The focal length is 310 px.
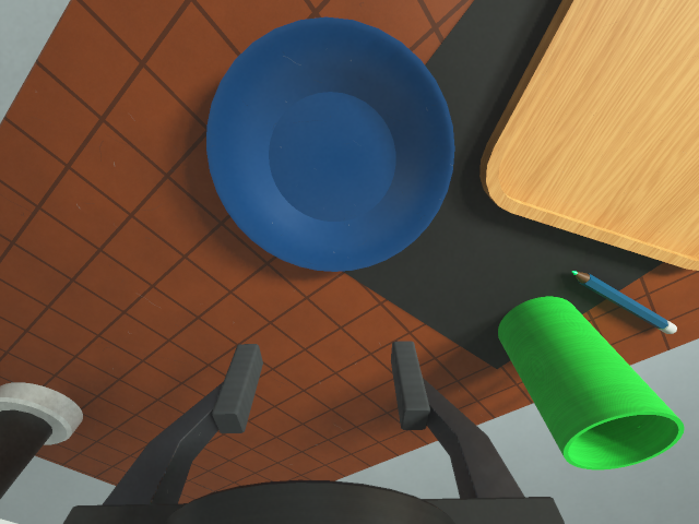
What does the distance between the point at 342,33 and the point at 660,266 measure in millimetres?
301

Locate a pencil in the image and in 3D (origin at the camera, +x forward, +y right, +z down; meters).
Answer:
(625, 302), at (0.260, 0.232, 0.035)

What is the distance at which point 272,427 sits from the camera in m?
0.379

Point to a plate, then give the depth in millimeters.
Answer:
[330,144], 198 millimeters

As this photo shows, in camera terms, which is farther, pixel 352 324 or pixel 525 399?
pixel 525 399

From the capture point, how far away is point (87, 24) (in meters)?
0.169

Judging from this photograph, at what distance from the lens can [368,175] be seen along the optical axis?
0.683 ft

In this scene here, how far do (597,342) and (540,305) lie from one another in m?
0.047

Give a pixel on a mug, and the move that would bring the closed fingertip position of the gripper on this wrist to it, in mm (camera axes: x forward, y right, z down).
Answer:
(585, 388), offset (74, 163, 45)

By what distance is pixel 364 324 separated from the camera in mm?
288

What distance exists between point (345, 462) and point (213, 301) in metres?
0.307

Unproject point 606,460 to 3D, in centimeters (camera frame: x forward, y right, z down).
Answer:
(21.8, 18.2, 14.0)

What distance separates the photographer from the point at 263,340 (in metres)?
0.298

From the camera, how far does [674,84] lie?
7.12 inches

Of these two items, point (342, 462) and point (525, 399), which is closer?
point (525, 399)

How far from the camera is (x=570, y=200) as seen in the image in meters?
0.219

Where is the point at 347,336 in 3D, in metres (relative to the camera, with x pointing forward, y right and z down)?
(0.296, -0.002, 0.072)

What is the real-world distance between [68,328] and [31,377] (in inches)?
4.05

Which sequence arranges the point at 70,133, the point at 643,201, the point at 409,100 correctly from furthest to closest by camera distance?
the point at 643,201 → the point at 70,133 → the point at 409,100

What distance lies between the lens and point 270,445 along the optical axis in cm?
40.2
